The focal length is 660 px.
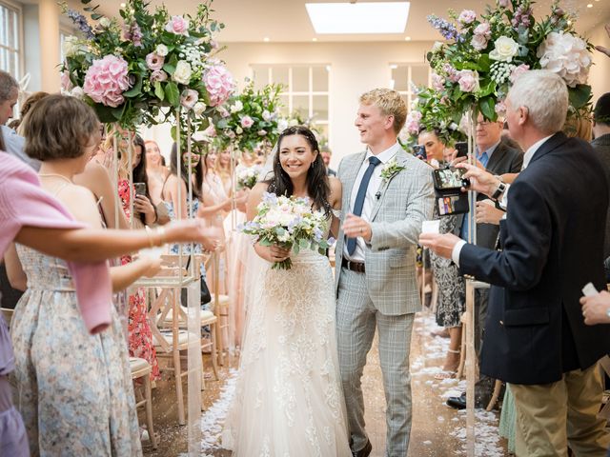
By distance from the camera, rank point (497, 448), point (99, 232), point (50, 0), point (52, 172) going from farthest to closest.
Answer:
point (50, 0) > point (497, 448) > point (52, 172) > point (99, 232)

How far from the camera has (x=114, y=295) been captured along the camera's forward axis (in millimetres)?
2697

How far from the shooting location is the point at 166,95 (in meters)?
3.16

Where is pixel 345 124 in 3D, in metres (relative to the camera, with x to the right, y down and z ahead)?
(0.86, -2.21, 14.02)

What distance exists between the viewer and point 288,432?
3.23 meters

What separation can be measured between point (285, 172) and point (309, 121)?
3.82 m

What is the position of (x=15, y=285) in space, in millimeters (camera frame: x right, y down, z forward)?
(-1048, 205, 2402)

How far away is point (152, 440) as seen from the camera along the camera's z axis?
3854 millimetres

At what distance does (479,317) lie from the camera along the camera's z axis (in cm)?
450

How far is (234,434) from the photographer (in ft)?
12.0

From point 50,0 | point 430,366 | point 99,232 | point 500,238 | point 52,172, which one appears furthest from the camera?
point 50,0

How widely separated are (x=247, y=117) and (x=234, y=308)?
5.70 feet

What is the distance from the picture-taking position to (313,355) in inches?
132

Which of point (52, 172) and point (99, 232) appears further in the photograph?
point (52, 172)

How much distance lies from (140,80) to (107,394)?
5.20 ft

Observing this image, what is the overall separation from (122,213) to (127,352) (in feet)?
2.25

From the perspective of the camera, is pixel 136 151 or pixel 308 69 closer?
pixel 136 151

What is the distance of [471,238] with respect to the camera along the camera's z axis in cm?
320

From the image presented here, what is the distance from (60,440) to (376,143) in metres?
2.12

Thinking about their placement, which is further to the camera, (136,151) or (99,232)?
(136,151)

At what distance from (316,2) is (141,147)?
22.4ft

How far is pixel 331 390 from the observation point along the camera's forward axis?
3.35 metres

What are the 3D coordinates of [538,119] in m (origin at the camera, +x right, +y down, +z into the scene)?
(0.86, -0.40, 2.45)
